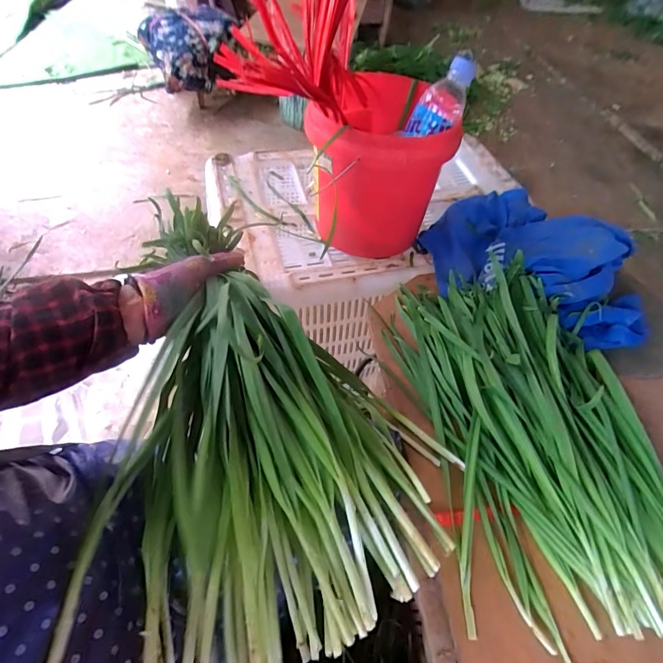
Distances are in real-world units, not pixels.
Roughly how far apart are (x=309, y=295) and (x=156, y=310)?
0.254 meters

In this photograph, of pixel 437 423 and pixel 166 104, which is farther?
pixel 166 104

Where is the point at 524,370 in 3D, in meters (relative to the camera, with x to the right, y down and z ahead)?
(0.206, 0.042, 0.416)

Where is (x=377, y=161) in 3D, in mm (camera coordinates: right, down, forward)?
(58, -214, 491)

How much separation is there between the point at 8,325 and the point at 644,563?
536mm

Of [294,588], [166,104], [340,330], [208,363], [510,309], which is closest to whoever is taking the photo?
[294,588]

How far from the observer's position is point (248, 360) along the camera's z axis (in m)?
0.312

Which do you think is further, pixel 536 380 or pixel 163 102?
pixel 163 102

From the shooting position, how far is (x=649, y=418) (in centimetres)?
46.9

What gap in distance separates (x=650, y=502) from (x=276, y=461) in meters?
0.338

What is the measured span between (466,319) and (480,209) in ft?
0.954

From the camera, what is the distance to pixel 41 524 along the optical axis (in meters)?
0.274

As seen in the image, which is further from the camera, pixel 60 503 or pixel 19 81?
pixel 19 81

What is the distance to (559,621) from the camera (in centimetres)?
33.4

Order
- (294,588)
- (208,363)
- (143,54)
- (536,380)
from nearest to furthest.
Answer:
1. (294,588)
2. (208,363)
3. (536,380)
4. (143,54)

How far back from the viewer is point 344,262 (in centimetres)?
60.7

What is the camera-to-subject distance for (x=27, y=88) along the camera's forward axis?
1.596m

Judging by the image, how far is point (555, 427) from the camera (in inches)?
14.88

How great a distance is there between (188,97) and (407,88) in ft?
4.538

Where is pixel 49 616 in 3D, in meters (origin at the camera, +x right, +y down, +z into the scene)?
(-0.177, 0.178, 0.244)

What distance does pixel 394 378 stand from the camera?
1.526 ft

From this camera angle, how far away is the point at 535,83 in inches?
88.96

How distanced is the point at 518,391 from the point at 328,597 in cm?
27.1
